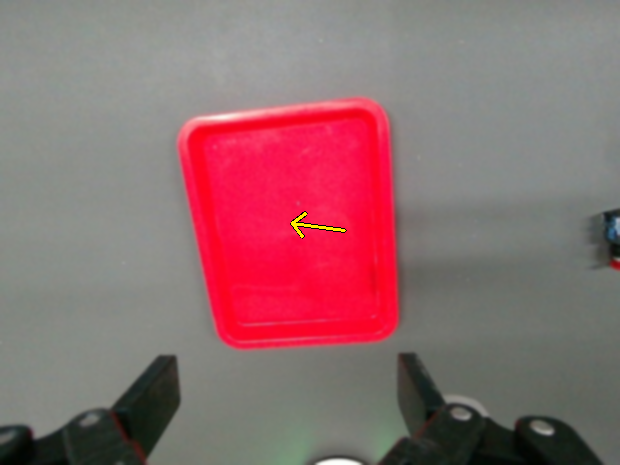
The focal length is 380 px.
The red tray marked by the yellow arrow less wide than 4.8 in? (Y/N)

N.

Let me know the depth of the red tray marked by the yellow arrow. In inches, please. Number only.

20.4

